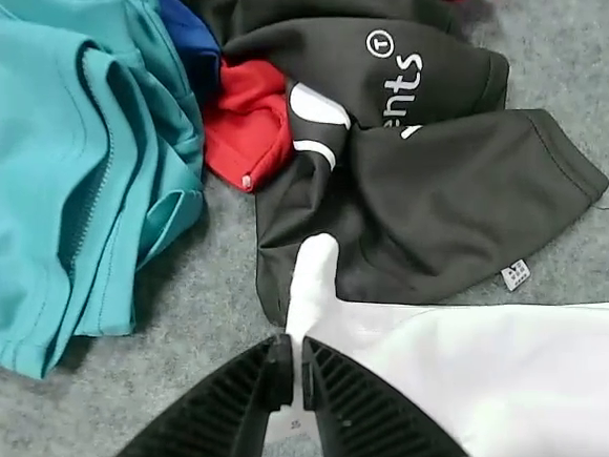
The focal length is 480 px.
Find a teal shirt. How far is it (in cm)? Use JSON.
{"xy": [101, 126], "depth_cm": 21.2}
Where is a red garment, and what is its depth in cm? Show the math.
Position in the image: (248, 137)
Endpoints: (245, 61), (249, 191)
Span in pixels = √((249 - 245)² + (191 - 61)²) = 130 px
True span ≈ 6.7 cm
Depth = focal length × true span / span in pixels = 480 × 6.7 / 130 = 24.7 cm
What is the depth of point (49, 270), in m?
0.215
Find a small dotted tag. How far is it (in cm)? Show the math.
Position in the image: (517, 273)
Endpoints: (505, 281), (528, 268)
Span in pixels = √((528 - 505)² + (281 - 268)²) = 26 px
True span ≈ 1.4 cm
Depth = focal length × true span / span in pixels = 480 × 1.4 / 26 = 25.8 cm
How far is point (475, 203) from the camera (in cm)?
24.9
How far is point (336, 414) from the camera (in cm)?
9.7
